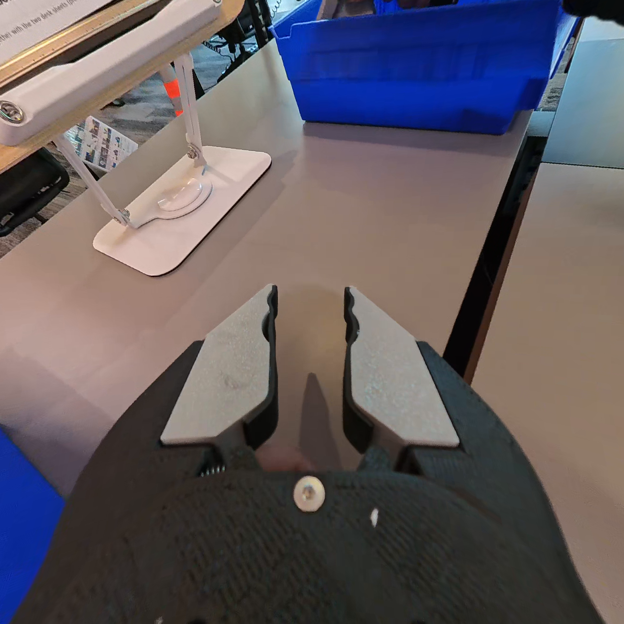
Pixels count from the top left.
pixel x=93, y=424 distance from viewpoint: 211 millimeters
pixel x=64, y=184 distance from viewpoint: 1377 millimeters
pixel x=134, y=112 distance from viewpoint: 2991 millimeters
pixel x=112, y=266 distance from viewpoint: 312 millimeters
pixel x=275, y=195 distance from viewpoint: 314 millimeters
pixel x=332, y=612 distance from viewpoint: 37 millimeters
